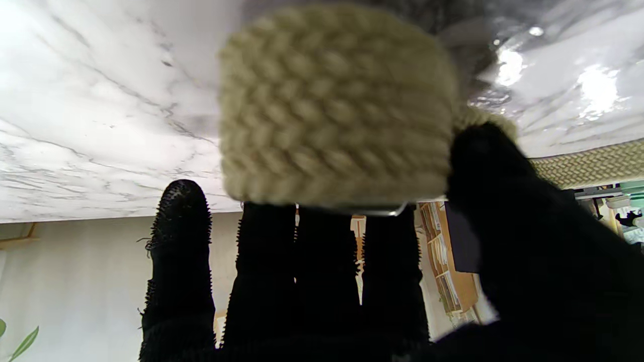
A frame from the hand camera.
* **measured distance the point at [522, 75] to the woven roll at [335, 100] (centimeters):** 8.5
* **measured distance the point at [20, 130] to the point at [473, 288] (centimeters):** 117.2
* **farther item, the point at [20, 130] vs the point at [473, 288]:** point at [473, 288]
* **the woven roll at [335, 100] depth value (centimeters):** 6.0
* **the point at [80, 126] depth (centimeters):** 10.7
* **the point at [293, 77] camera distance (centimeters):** 6.2
